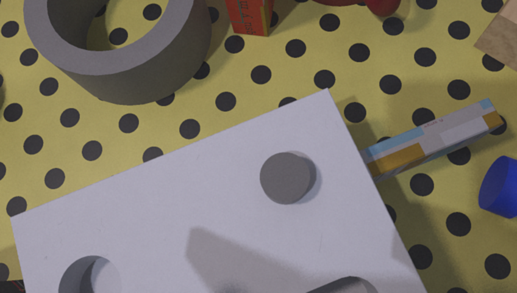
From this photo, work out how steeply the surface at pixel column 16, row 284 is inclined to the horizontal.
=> 90 deg
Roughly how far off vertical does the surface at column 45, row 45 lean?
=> 90 deg
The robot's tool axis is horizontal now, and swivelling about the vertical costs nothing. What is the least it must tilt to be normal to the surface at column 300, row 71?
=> 90 deg
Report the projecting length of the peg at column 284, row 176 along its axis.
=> 1.0 cm
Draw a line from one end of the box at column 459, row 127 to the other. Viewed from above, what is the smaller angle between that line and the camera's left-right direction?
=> 22 deg
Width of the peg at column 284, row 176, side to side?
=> 2.2 cm
